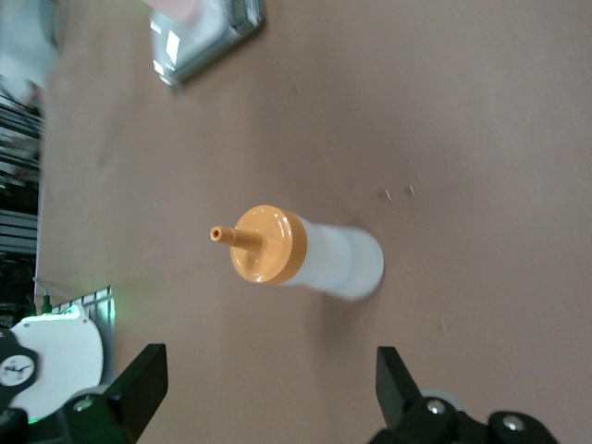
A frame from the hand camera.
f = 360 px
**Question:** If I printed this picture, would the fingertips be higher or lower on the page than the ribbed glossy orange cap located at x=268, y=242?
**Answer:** lower

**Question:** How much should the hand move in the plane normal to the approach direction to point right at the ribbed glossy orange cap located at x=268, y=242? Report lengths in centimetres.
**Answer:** left: 0.8 centimetres and up: 3.7 centimetres

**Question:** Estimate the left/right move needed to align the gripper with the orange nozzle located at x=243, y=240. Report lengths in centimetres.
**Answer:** left: 2.4 centimetres

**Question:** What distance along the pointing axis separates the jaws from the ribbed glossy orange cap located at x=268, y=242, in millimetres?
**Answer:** 82 millimetres

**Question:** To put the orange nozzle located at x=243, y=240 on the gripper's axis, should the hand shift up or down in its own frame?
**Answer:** up

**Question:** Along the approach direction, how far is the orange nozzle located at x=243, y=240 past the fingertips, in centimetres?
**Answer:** 7.8 centimetres

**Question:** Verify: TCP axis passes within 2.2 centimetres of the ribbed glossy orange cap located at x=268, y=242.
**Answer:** no

